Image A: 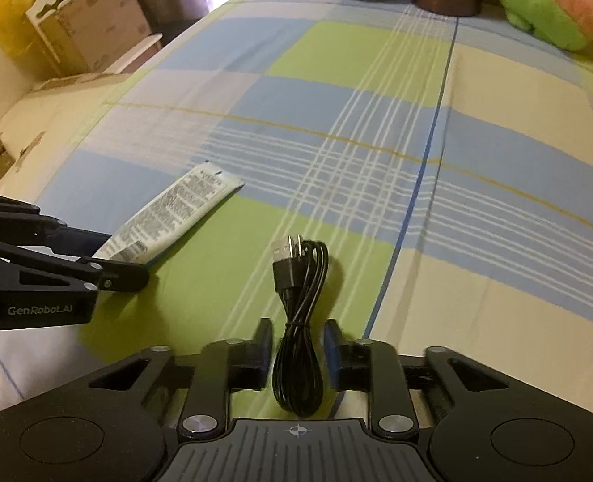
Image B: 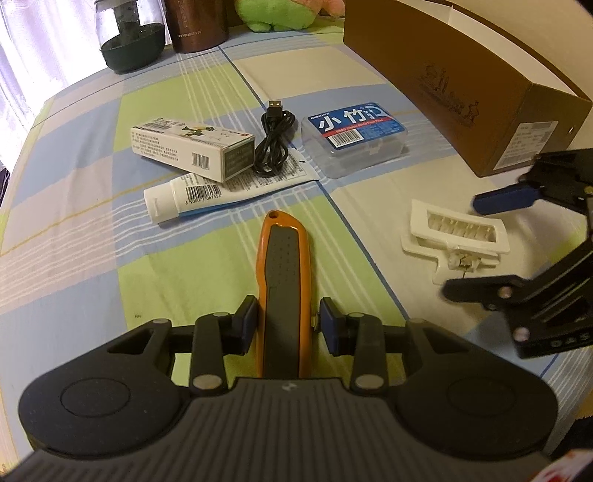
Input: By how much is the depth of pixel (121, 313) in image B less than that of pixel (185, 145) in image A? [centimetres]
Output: 11.1 centimetres
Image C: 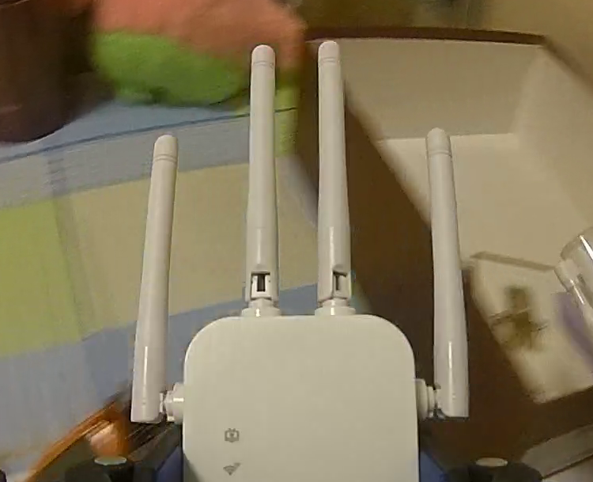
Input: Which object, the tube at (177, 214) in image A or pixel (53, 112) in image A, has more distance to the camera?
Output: pixel (53, 112) in image A
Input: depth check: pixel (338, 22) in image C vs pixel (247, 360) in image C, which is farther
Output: pixel (338, 22) in image C
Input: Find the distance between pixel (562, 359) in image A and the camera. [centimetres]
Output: 14.0 centimetres
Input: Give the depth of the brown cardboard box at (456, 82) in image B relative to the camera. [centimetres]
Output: 20.9 centimetres
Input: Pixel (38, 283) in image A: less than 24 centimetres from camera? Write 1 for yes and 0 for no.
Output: 1
